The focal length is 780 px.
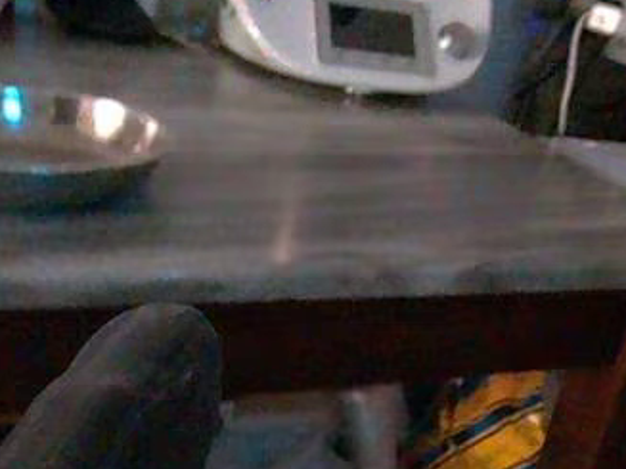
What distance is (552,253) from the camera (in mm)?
457

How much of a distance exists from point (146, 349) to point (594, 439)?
1.709 feet

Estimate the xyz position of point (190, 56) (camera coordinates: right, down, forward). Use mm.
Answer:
(-123, -181, 847)

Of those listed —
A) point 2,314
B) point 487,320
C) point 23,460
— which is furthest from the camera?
point 487,320

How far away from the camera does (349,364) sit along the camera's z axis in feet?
1.401

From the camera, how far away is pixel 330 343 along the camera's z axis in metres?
0.415

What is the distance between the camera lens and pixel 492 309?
442 millimetres

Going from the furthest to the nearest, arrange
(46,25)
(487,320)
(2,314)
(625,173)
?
(46,25) > (625,173) > (487,320) > (2,314)

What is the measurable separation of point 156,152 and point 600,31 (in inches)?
27.46

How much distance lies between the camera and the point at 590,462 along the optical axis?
1.773 ft

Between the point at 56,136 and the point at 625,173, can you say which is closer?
the point at 56,136

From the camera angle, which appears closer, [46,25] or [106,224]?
[106,224]

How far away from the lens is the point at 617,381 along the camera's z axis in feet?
1.691

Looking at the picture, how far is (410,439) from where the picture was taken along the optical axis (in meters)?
1.003

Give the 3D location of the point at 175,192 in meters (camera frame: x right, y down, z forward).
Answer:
(-0.076, -0.022, 0.456)

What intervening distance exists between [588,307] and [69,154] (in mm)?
322

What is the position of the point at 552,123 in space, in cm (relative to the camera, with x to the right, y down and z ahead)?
(31.9, -14.8, 102.1)

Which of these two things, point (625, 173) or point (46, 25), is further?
point (46, 25)

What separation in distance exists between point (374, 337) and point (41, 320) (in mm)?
166

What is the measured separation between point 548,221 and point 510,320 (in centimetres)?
9.0

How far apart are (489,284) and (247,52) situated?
1.479ft

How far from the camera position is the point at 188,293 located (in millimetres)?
369

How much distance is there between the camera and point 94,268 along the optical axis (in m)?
0.361
